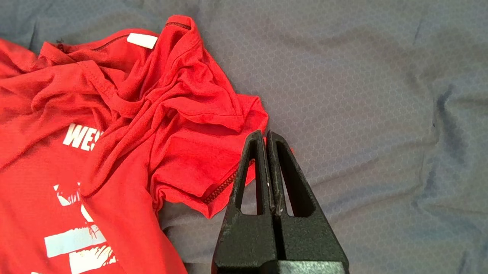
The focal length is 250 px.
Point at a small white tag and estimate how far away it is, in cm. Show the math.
Position in the image: (143, 40)
Edges: (128, 35), (155, 43)
Size in pixels = sqrt((155 - 128)^2 + (43 - 35)^2) = 28 px
Actual size: about 3.1 cm
Distance = focal length * actual size / size in pixels = 250 * 3.1 / 28 = 27.7 cm
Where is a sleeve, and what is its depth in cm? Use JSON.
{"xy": [193, 175], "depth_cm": 25.7}
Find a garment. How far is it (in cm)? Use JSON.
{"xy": [122, 96], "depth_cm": 25.9}
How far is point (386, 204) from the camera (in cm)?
25.8
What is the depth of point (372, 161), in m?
0.26
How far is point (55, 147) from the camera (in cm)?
27.8
